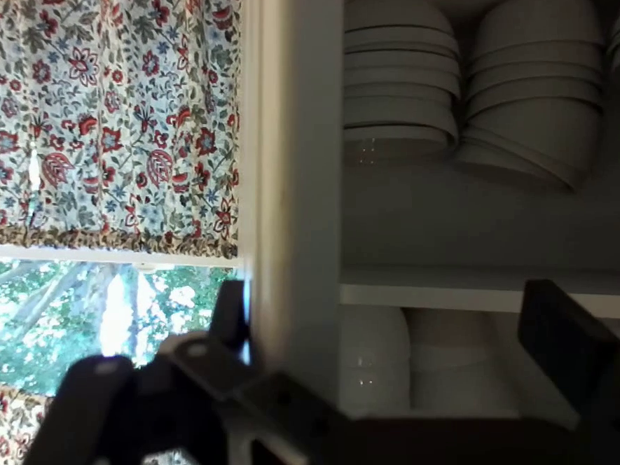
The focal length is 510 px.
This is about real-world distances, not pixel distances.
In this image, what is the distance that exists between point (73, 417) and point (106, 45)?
2.846ft

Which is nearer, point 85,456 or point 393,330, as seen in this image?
point 85,456

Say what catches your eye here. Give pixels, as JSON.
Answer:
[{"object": "door", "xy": [302, 160]}]

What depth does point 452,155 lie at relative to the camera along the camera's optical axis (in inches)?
24.45

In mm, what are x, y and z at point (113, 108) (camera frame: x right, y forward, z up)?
(-326, 841, 206)

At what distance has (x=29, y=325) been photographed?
3.278 feet

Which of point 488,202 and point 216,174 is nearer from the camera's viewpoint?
point 488,202

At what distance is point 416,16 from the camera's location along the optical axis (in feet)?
1.86

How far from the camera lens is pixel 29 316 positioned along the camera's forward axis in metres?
1.00

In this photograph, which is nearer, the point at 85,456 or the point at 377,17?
the point at 85,456

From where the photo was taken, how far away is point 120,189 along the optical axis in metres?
0.84

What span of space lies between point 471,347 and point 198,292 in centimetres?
46.9

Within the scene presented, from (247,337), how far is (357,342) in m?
0.41

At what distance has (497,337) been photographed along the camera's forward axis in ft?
1.99

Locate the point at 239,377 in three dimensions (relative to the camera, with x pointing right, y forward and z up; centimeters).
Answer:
(-1.4, 10.2, -2.9)

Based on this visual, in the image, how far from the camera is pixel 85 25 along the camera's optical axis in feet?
2.80

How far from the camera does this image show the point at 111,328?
928 mm

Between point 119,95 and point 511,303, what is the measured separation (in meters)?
0.67
